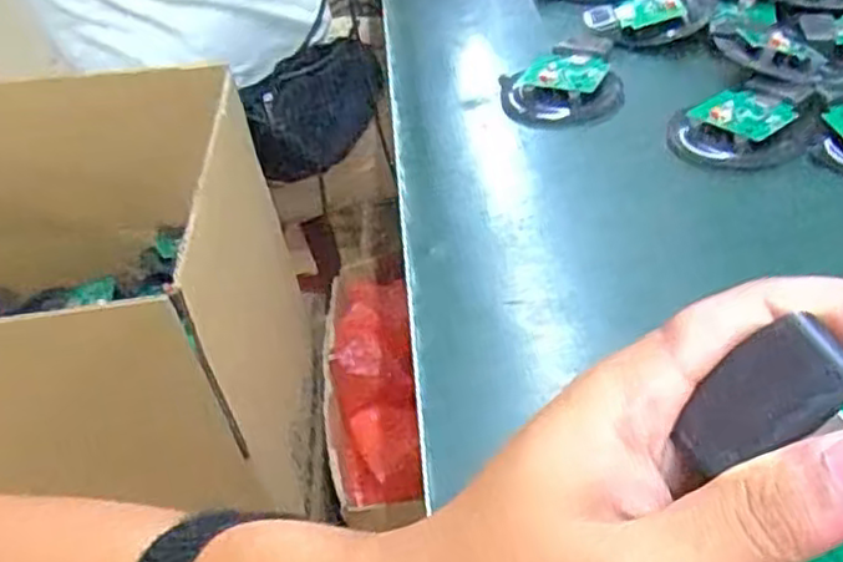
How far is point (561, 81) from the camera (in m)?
0.638
